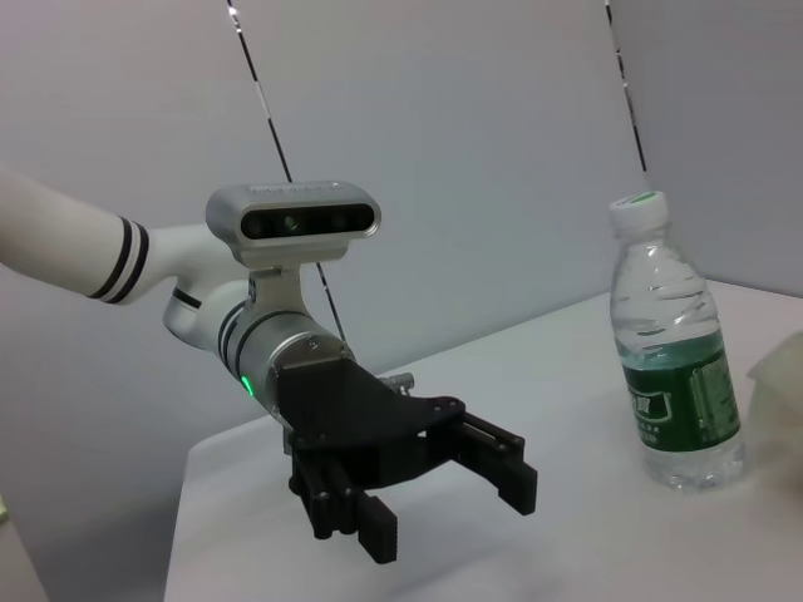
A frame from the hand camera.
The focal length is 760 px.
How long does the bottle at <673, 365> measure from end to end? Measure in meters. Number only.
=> 0.179
